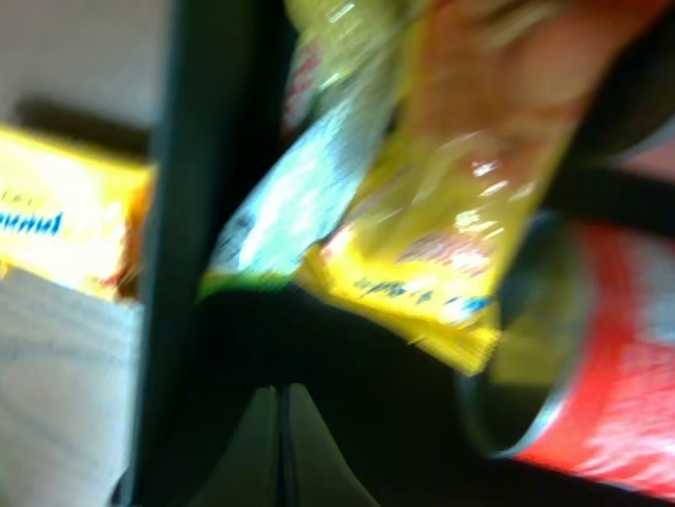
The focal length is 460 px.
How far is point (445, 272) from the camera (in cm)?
11.9
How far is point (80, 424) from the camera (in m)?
0.224
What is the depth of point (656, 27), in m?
0.093
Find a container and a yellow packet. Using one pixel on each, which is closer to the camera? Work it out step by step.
Container: pixel (595, 402), depth ≈ 9.4 cm
Yellow packet: pixel (68, 190), depth ≈ 14.9 cm
Compare the depths: 9.4 < 14.9
Closer to the camera: container
